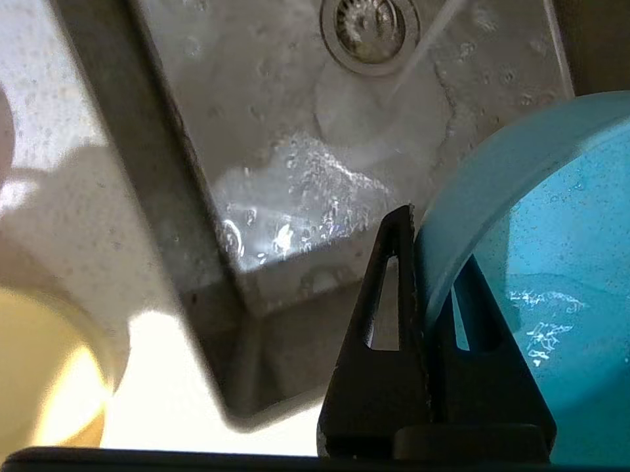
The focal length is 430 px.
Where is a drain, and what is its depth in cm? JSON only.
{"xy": [368, 27], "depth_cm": 47.1}
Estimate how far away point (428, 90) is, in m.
0.48
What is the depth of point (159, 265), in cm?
24.2
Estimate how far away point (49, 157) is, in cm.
22.6
